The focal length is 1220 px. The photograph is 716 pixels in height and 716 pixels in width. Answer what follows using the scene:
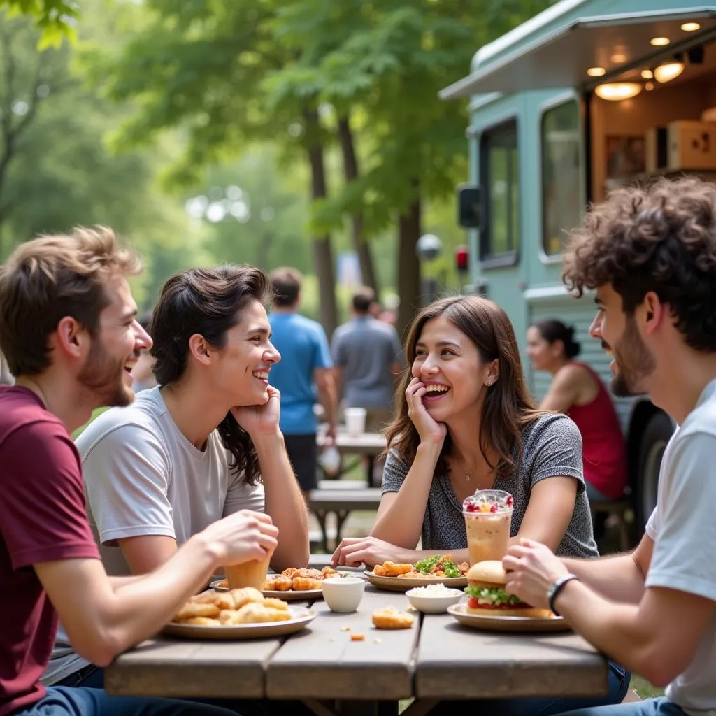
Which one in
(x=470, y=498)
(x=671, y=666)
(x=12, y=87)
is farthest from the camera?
(x=12, y=87)

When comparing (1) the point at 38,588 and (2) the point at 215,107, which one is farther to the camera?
(2) the point at 215,107

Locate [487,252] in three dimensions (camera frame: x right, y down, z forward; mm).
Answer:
(1105, -902, 10383)

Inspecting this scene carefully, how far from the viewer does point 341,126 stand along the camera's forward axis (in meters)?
17.6

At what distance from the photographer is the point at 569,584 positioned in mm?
2555

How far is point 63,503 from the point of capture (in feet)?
8.05

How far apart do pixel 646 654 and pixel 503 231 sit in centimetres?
776

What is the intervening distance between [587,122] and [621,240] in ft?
18.6

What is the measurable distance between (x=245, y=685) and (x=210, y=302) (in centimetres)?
149

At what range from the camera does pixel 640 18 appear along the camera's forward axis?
6.16 metres

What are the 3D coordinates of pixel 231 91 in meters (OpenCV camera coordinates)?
(-1.92, -4.04, 18.50)

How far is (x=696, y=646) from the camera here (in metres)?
2.40

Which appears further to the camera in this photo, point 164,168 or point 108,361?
point 164,168

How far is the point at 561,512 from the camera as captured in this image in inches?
140

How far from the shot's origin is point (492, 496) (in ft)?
10.1

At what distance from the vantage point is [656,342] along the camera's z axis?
2.59 meters

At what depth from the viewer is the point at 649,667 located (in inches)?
94.5

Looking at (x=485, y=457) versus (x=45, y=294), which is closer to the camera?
(x=45, y=294)

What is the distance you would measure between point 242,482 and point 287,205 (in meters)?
50.7

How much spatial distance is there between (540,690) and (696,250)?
3.11 ft

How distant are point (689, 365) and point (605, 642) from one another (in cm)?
61

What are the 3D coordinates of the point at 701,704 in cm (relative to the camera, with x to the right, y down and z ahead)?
(71, 72, 253)

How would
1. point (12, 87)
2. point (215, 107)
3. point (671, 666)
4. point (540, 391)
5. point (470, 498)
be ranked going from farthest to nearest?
1. point (12, 87)
2. point (215, 107)
3. point (540, 391)
4. point (470, 498)
5. point (671, 666)
